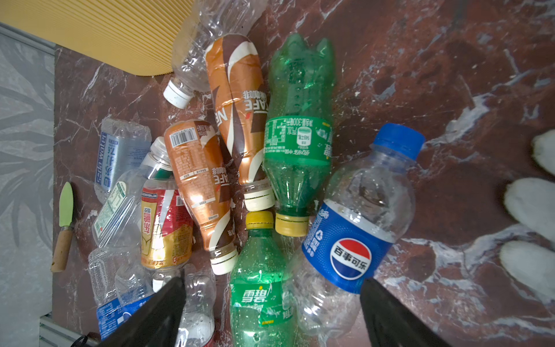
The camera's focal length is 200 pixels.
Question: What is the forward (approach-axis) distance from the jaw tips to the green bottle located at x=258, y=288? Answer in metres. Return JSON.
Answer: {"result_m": 0.051}

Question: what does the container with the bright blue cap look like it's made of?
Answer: Clear plastic

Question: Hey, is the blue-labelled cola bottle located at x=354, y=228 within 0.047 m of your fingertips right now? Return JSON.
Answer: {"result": false}

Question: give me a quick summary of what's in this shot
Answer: A group of empty drink containers, many of them crushed, lies on a dark reddish marbled surface, with a yellow ridged object at the top and dark gripper tips at the bottom edge.

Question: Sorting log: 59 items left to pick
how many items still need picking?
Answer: 59 items

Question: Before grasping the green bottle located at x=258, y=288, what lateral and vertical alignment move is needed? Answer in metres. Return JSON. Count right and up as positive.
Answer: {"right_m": -0.009, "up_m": -0.074}

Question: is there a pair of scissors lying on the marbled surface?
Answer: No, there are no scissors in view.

